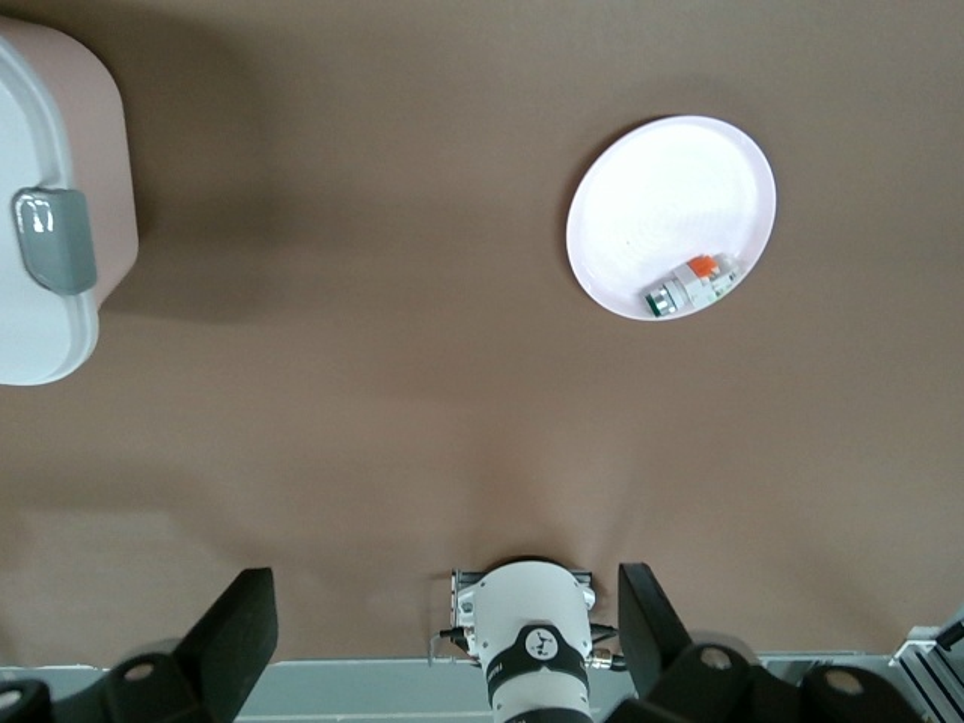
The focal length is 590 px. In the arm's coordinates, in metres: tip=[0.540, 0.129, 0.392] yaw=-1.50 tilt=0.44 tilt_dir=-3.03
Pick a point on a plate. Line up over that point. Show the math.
Plate: at (681, 189)
Spot straight below the gripper: (457, 190)
Error right in the picture ≈ 0.195 m
Error up in the picture ≈ -0.002 m
Picture right, in the arm's axes = (cos(yaw), sin(yaw)) = (cos(-1.50), sin(-1.50)) = (0.071, -0.997)
Picture up, in the arm's axes = (-sin(yaw), cos(yaw)) = (0.997, 0.071)
Move = error right × picture right + error up × picture up = 0.195 × (0.071, -0.997) + (-0.002) × (0.997, 0.071) = (0.012, -0.195) m
New position = tip + move = (0.540, 0.129) + (0.012, -0.195) = (0.552, -0.066) m
Length of the move = √(0.012² + (-0.195)²) = 0.195 m
Lined up before moving (within 0.02 m)? 0.195 ≥ 0.02, so no
